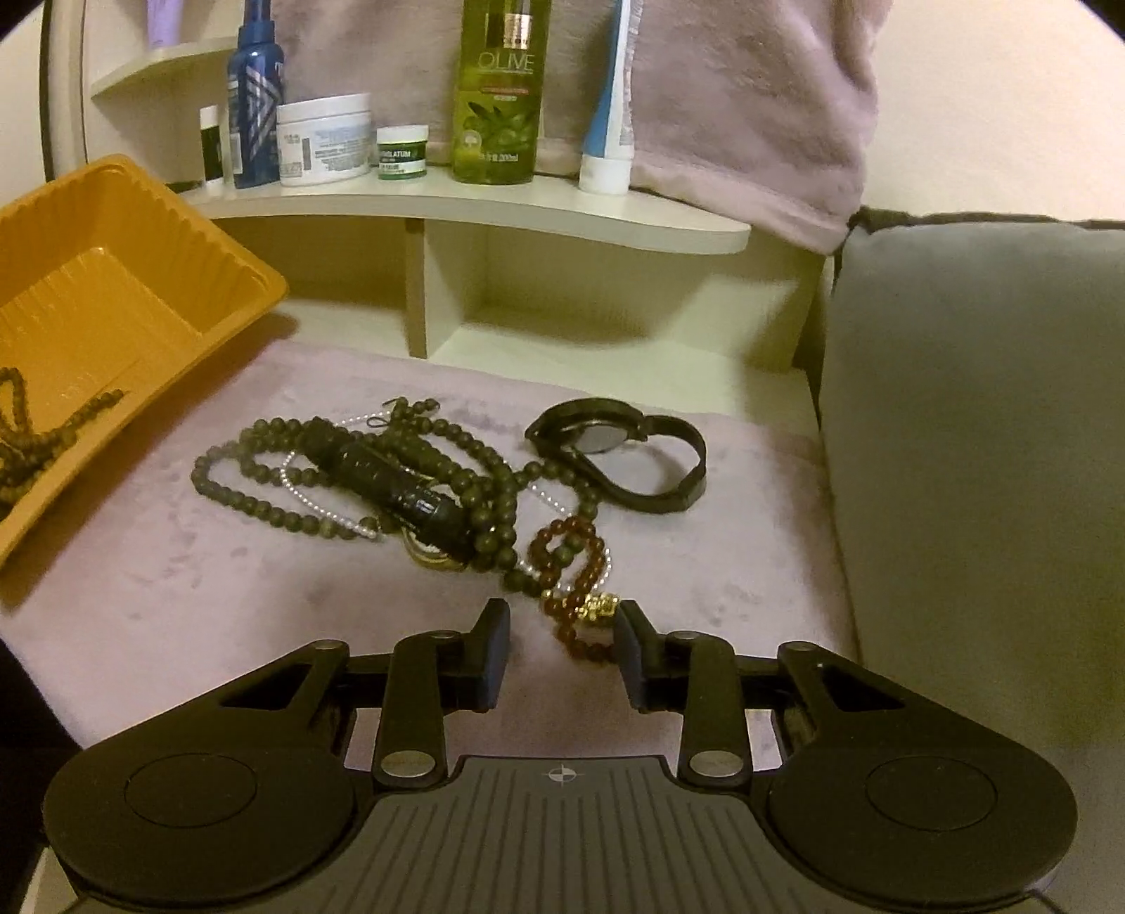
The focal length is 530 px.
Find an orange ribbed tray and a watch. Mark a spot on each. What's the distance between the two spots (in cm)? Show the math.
Orange ribbed tray: at (134, 312), depth ≈ 26.0 cm
Watch: at (571, 429), depth ≈ 22.0 cm
Gap across the image ≈ 31.2 cm
Depth gap = 26.0 - 22.0 = 4.0 cm
Distance = sqrt(gap across the image^2 + depth gap^2) = sqrt(31.2^2 + 4.0^2) = 31.5 cm
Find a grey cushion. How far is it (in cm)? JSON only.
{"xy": [974, 385], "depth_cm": 13.1}
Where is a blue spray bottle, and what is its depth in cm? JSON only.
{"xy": [255, 121], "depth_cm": 24.9}
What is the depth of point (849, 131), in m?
0.210
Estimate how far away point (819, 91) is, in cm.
19.9
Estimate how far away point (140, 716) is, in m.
0.124
